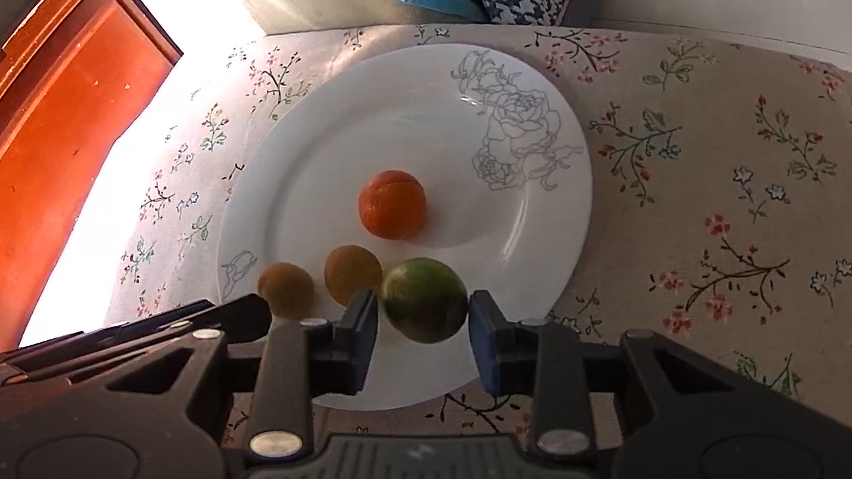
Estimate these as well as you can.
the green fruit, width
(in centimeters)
Best guess: 3 centimeters.
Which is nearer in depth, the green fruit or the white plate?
The green fruit sits closer.
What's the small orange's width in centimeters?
It's about 3 centimeters across.
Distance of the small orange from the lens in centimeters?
About 22 centimeters.
